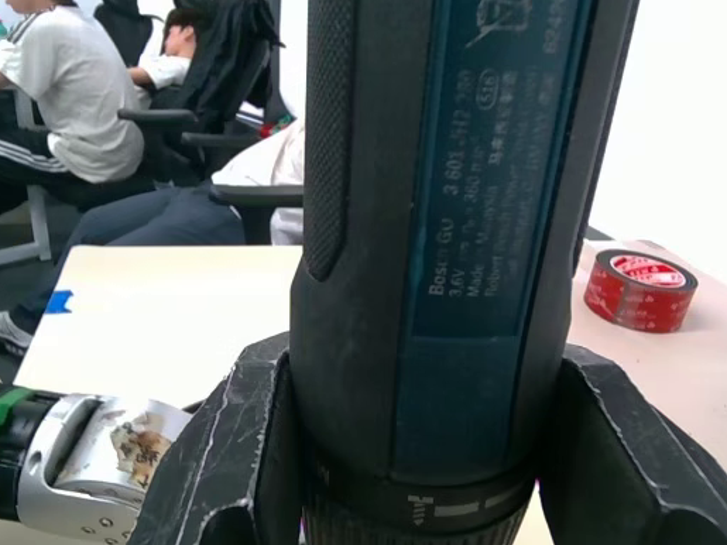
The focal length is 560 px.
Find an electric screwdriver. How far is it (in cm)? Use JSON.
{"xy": [463, 93], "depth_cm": 5.5}
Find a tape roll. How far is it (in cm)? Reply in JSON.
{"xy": [638, 291], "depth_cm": 55.3}
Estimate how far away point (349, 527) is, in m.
0.08
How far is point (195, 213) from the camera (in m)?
1.28
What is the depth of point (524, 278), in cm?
6.1
